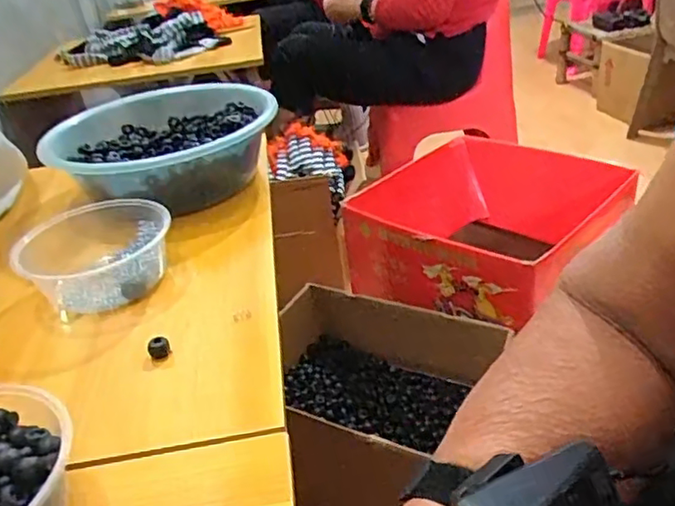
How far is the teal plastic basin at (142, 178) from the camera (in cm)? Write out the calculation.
Edge pixels: (36, 146), (274, 119)
Real size ≈ 29.4 cm
Apparent size = √((274 - 36)² + (146 - 119)²) = 240 px
Focal length ≈ 610 px
Depth = focal length × real size / apparent size = 610 × 29.4 / 240 = 74.7 cm
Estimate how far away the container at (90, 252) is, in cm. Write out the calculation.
Edge pixels: (9, 264), (171, 223)
Real size ≈ 16.3 cm
Apparent size = √((171 - 9)² + (264 - 223)²) = 167 px
Depth = focal length × real size / apparent size = 610 × 16.3 / 167 = 59.5 cm
